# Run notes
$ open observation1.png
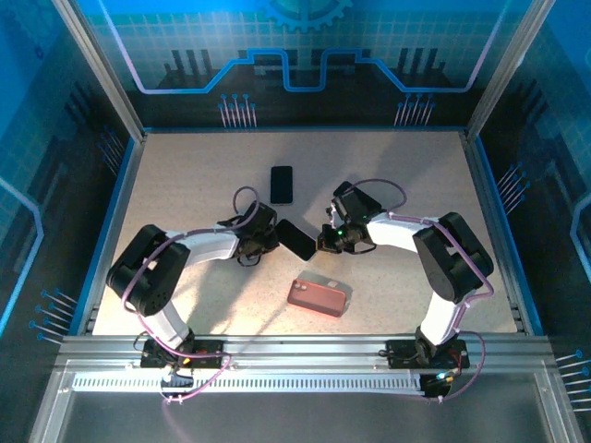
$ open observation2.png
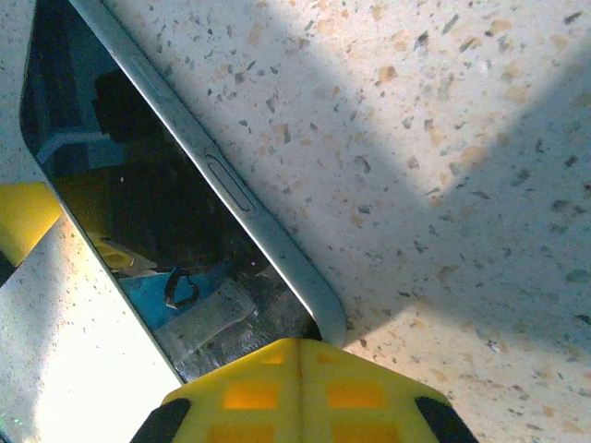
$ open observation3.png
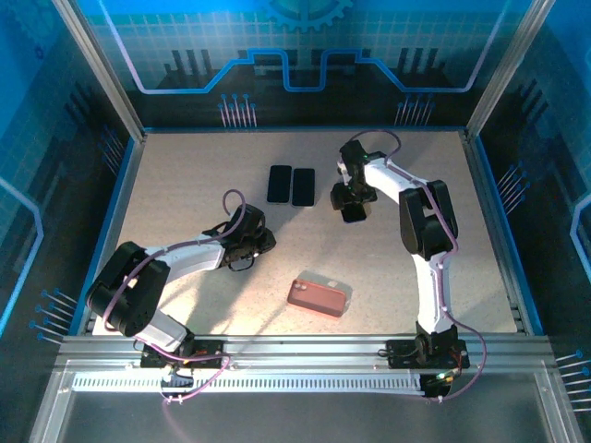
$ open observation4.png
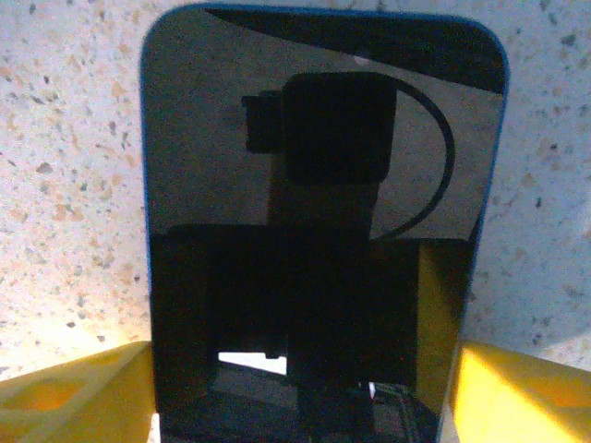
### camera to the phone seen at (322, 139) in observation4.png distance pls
0.078 meters

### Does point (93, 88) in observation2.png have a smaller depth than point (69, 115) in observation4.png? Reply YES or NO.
NO

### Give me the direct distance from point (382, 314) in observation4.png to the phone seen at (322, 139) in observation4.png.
0.043 meters

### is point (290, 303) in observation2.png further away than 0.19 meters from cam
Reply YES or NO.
NO

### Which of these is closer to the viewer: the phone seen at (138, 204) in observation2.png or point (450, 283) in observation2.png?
point (450, 283) in observation2.png

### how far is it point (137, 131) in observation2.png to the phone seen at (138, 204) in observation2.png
0.023 meters

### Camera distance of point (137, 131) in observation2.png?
0.109 meters

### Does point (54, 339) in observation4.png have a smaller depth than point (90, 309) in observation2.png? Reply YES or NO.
YES

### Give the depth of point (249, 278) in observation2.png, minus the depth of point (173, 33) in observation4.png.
0.023 meters

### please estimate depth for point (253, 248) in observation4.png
0.083 meters

